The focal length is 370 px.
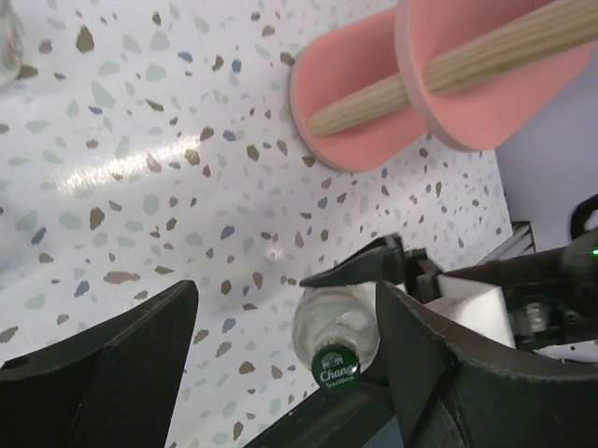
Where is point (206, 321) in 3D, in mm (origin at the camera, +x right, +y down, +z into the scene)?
(-106, 101, 389)

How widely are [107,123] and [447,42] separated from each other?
1.032 feet

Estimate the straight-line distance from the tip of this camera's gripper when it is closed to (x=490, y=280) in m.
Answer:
0.135

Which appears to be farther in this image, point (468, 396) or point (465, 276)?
point (465, 276)

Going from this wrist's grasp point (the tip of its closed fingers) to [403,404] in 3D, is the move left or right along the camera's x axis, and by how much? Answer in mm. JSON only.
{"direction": "right", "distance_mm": 38}

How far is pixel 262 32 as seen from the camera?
0.429m

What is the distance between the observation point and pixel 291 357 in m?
0.447

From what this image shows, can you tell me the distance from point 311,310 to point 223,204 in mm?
198

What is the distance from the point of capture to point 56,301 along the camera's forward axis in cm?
31.7

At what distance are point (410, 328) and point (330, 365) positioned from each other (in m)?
0.115

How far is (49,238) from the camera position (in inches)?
12.39

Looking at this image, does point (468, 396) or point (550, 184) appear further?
point (550, 184)

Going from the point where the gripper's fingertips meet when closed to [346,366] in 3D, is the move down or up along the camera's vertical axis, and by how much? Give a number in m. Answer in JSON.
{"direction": "down", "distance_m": 0.053}

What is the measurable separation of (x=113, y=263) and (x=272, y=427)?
26.3 centimetres

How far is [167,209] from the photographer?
1.212 ft

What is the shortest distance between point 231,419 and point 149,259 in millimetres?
201

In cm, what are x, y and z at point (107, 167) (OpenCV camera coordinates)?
(-18.5, -5.6, 34.0)

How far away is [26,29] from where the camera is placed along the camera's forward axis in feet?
1.010

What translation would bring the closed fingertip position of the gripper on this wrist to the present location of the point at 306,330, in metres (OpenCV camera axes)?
(0.009, 0.044, 0.090)

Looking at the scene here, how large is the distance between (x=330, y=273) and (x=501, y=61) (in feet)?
0.613

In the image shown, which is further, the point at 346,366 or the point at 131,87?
the point at 131,87

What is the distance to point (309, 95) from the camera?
0.429 m

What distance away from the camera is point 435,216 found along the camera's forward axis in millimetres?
599

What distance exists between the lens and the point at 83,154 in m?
0.329

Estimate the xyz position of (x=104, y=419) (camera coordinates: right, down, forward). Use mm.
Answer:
(-43, 42, 78)

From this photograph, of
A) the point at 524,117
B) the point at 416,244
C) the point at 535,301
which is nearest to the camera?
the point at 535,301

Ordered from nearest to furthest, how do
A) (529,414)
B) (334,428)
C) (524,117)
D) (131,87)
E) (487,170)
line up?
1. (529,414)
2. (131,87)
3. (524,117)
4. (334,428)
5. (487,170)
